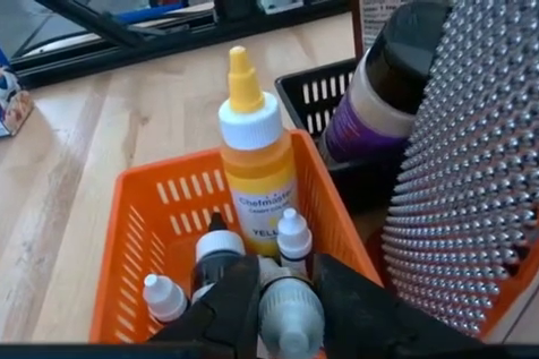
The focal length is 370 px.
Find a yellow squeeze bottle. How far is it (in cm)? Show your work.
Pixel: (258, 156)
Opposite edges: (222, 157), (290, 144)
Apparent span = sqrt((290 - 222)**2 + (157 - 144)**2) = 69 px
Physical span ~ 3.2 cm
Distance from the camera = focal length * physical span / apparent span = 370 * 3.2 / 69 = 17.2 cm
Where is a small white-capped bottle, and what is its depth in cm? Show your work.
Pixel: (164, 296)
Opposite edges: (149, 309), (174, 285)
Apparent span = sqrt((174 - 149)**2 + (309 - 285)**2) = 35 px
Physical span ~ 1.6 cm
Distance from the camera = focal length * physical span / apparent span = 370 * 1.6 / 35 = 16.9 cm
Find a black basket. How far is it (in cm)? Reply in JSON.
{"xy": [310, 90], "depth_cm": 26.8}
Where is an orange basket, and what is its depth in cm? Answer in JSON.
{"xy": [172, 191], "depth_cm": 22.2}
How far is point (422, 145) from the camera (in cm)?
12.9
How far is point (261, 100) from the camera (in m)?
0.158
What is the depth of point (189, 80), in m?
0.414
